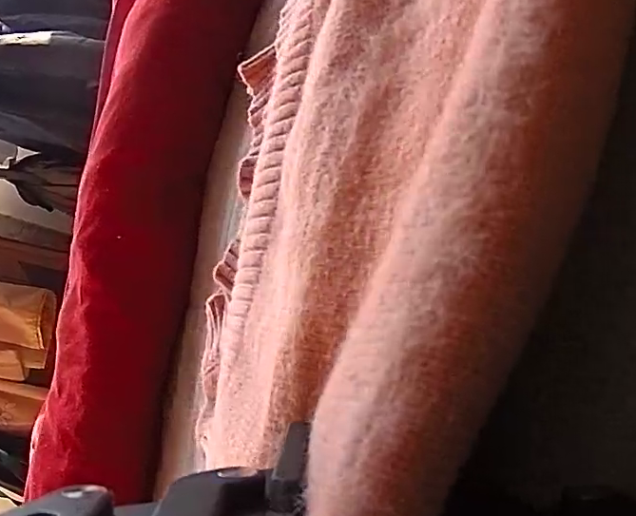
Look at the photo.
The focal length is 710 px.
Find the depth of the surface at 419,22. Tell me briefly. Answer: The surface at 419,22 sits 179 mm from the camera.
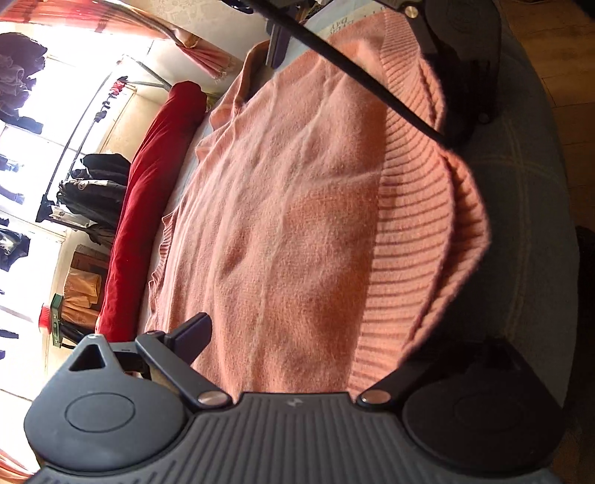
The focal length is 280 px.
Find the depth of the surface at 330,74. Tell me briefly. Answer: The surface at 330,74 sits 240 mm from the camera.
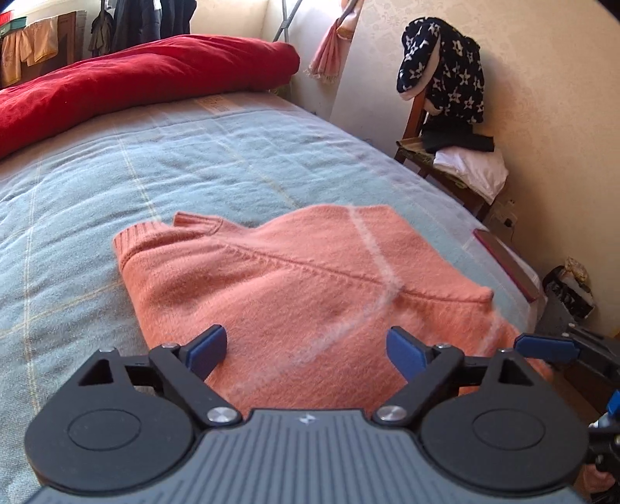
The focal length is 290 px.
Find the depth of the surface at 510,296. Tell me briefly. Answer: The surface at 510,296 sits 325 mm from the camera.
